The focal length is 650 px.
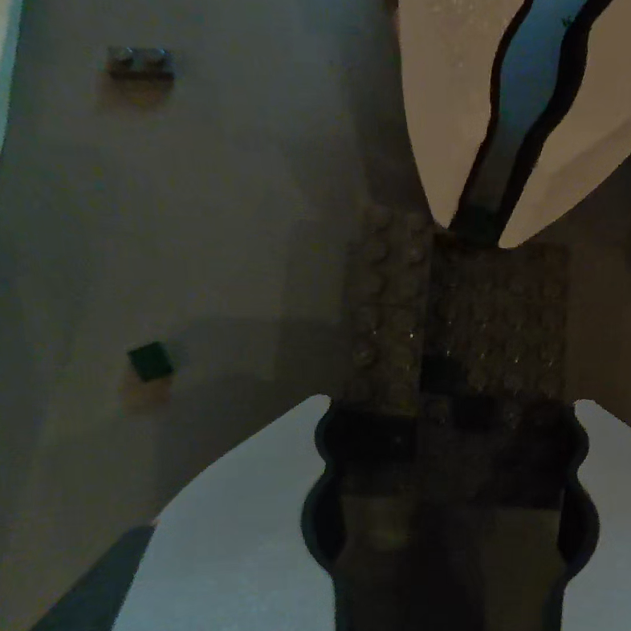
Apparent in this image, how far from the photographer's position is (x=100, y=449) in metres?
0.164

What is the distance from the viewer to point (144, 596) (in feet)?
0.264

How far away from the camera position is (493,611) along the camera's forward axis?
0.478ft

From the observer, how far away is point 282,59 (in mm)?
215

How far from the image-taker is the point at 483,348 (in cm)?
14.4

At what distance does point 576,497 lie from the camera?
0.090 meters
